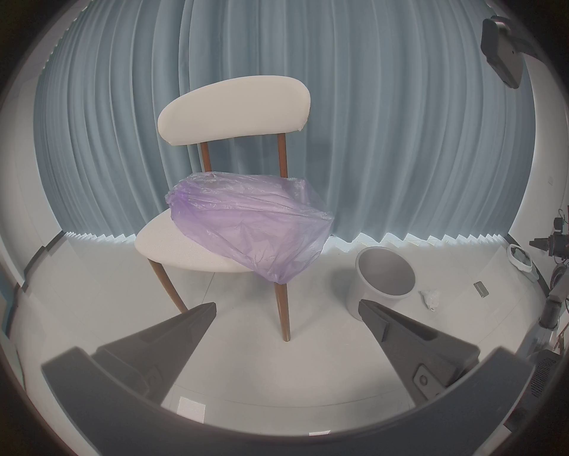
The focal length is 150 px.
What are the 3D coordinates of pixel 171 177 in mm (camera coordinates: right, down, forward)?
(-582, -265, 666)

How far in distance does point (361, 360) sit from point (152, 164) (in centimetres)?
128.7

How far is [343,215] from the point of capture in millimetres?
825

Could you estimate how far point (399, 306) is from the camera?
546mm

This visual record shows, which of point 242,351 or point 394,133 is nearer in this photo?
point 242,351

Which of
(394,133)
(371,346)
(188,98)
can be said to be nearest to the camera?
(188,98)

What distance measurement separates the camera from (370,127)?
1.718 feet

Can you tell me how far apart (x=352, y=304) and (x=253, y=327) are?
1.281 feet

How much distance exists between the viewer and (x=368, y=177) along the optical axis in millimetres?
637

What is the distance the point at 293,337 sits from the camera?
1.616 ft

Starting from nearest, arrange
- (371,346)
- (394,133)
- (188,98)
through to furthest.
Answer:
(188,98) < (371,346) < (394,133)

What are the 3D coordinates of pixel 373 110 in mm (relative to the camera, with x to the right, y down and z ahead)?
(371, -484, 479)

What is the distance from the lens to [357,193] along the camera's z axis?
707 mm

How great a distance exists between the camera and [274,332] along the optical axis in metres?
0.51

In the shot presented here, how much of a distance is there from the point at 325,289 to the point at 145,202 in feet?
3.80

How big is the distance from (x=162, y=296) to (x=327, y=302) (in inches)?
30.77

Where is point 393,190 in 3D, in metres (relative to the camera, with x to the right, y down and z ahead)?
(0.571, -0.196, 0.683)

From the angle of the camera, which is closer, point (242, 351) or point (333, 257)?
point (242, 351)

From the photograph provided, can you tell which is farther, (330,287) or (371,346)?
(330,287)

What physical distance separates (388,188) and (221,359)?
106.1 cm

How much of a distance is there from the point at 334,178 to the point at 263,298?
63.0cm

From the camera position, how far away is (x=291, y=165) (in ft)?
2.14

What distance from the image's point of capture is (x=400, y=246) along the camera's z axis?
34.12 inches
